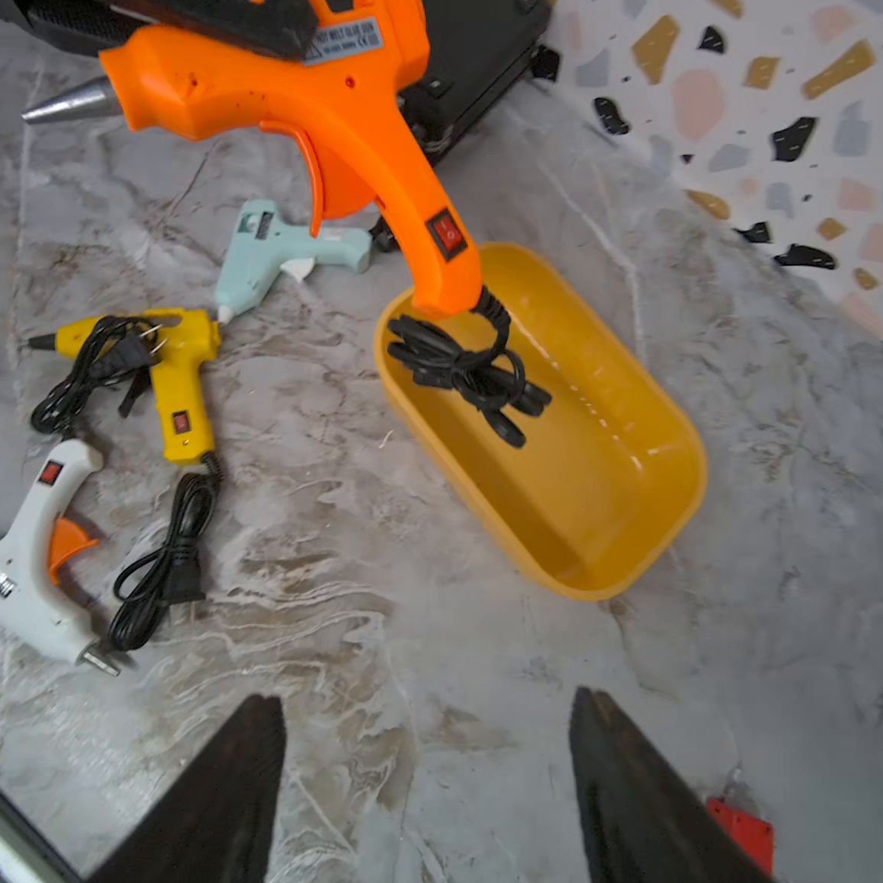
the orange glue gun depth (from camera): 15.3 cm
horizontal and vertical fingertip correction for the orange glue gun: 7.5 cm left; 10.5 cm up
